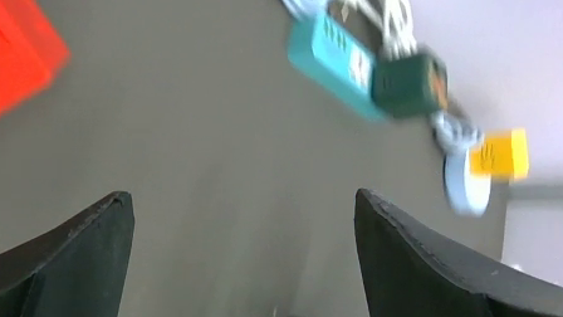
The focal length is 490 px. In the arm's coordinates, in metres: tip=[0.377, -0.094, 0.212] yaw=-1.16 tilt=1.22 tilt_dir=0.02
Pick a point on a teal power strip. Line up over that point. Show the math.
Teal power strip: pixel (333, 66)
Going straight down, the gripper lands at: (4, 214)
Error right in the image: about 0.278 m
Error up in the image: about 0.147 m
Image right, in the arm's axes = (cos(yaw), sin(yaw)) = (cos(-1.16), sin(-1.16)) = (0.399, -0.917)
Image up, in the arm's axes = (-sin(yaw), cos(yaw)) = (0.917, 0.399)
Move = error right * image right + error up * image up = 0.278 * (0.399, -0.917) + 0.147 * (0.917, 0.399) = (0.246, -0.196) m
Target = tip + move = (0.377, -0.094) + (0.246, -0.196) = (0.623, -0.290) m
Distance to move = sqrt(0.246^2 + (-0.196)^2) = 0.315 m
Already lined up (within 0.02 m)? 0.315 >= 0.02, so no
